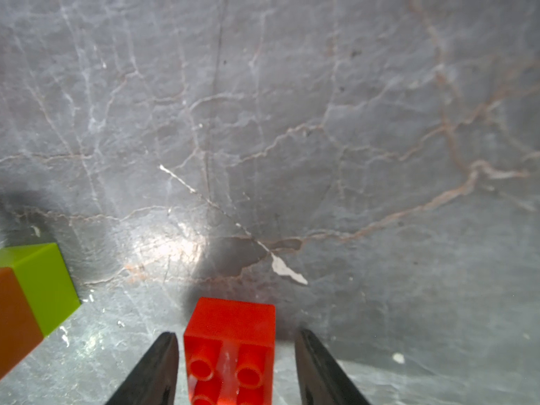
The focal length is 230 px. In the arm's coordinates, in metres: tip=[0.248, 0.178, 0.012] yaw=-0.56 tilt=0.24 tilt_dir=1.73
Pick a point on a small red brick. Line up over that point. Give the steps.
Small red brick: at (231, 344)
Going straight down, the gripper lands at: (237, 342)
Error right in the picture ≈ 0.000 m
Error up in the picture ≈ 0.009 m
Picture right, in the arm's axes = (cos(yaw), sin(yaw)) = (cos(-0.56), sin(-0.56)) = (0.847, -0.531)
Picture up, in the arm's axes = (-sin(yaw), cos(yaw)) = (0.531, 0.847)
Move = error right × picture right + error up × picture up = 0.000 × (0.847, -0.531) + 0.009 × (0.531, 0.847) = (0.005, 0.008) m
Goal = tip + move = (0.248, 0.178) + (0.005, 0.008) = (0.253, 0.186) m
Distance to move = √(0.005² + 0.008²) = 0.009 m
Lined up before moving (within 0.02 m)? 0.009 < 0.02, so yes
